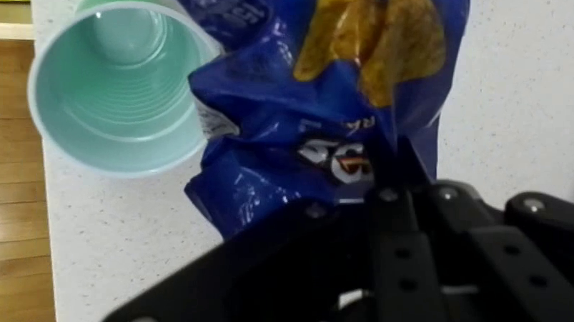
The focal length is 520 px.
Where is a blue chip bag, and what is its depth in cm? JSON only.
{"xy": [337, 23], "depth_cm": 13.0}
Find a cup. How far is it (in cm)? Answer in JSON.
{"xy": [112, 106], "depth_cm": 30.3}
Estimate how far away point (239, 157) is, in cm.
15.6
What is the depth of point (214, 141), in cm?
16.2
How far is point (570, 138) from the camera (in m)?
0.529
